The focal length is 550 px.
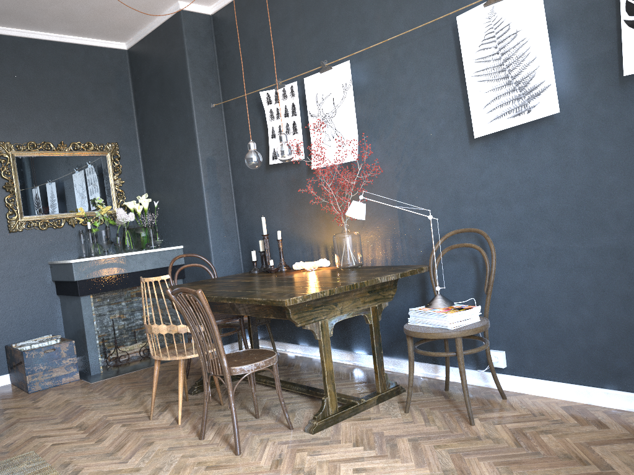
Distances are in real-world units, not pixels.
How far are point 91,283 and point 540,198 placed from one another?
138 inches

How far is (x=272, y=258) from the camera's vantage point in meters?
4.57

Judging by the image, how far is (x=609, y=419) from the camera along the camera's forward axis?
252 centimetres

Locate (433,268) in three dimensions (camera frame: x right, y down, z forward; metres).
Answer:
(0.66, 0.13, 3.11)

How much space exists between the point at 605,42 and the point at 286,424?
7.96 ft

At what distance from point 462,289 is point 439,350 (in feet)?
1.44

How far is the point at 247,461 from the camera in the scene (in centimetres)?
251

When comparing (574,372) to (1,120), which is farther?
(1,120)

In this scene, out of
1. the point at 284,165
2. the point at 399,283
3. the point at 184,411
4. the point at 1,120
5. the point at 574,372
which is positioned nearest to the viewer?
the point at 574,372

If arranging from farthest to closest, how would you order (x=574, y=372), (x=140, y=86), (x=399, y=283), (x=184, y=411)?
(x=140, y=86) → (x=399, y=283) → (x=184, y=411) → (x=574, y=372)

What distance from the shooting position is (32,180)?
188 inches

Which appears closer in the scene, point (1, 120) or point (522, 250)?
point (522, 250)

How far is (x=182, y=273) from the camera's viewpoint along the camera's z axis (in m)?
5.07

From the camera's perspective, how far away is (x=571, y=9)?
2.60 metres

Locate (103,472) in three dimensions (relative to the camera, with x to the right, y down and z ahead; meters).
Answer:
(-1.00, 1.06, 2.58)

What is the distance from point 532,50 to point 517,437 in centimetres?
182

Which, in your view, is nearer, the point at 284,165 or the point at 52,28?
the point at 284,165

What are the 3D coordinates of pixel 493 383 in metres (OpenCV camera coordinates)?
(1.00, 0.78, 3.11)

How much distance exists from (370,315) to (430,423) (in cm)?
66

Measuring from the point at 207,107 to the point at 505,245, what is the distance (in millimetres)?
2892

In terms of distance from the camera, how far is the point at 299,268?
3683 millimetres

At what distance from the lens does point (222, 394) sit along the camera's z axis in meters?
3.60

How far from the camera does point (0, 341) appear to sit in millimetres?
4587
